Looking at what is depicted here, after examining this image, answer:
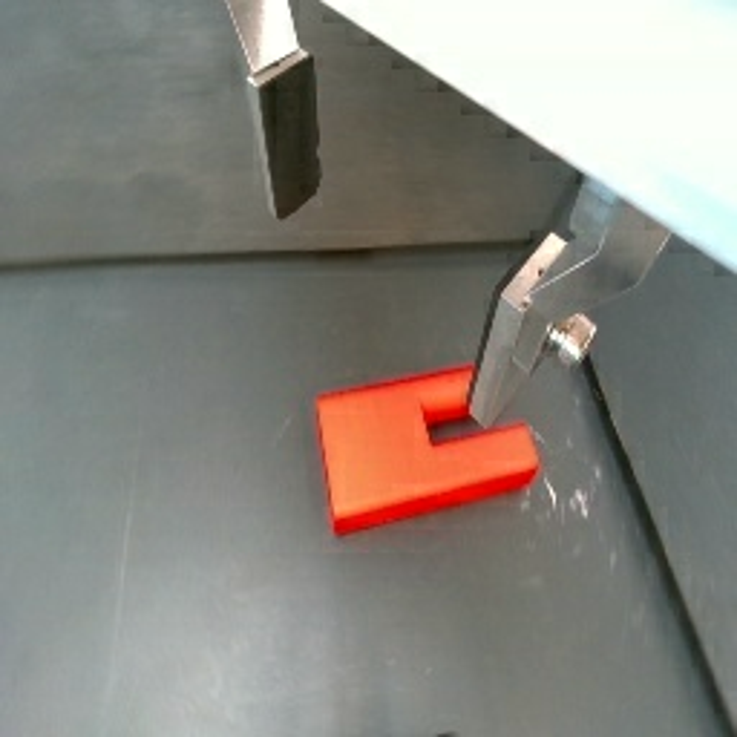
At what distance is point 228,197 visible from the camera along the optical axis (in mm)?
271

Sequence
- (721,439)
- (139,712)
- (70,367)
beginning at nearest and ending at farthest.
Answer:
(139,712) → (721,439) → (70,367)

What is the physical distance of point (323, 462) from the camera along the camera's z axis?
0.749 feet

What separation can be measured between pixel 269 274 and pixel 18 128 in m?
0.15

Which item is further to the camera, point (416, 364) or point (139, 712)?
point (416, 364)

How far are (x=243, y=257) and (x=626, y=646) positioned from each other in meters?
0.26

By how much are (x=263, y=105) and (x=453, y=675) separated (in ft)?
0.59

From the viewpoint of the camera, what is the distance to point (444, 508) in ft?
0.73

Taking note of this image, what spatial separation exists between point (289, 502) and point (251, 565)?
2.8 cm

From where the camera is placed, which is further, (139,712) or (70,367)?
(70,367)

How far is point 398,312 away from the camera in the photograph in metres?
0.28

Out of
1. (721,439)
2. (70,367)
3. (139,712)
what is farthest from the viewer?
(70,367)

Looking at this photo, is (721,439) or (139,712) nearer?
(139,712)

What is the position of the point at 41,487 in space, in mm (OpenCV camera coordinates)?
(-153, 43, 214)

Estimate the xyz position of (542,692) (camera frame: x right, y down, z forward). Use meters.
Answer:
(0.078, 0.103, 0.189)

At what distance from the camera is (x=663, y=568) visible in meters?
0.21

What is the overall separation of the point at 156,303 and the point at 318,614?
166mm

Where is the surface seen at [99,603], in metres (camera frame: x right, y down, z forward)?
(-0.113, 0.077, 0.194)

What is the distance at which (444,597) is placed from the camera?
8.02 inches

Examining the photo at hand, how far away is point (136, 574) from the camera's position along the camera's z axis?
0.20 meters

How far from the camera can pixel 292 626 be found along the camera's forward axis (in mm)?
195

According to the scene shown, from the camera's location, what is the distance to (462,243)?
11.59 inches

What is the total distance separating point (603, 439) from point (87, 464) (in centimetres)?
27.0
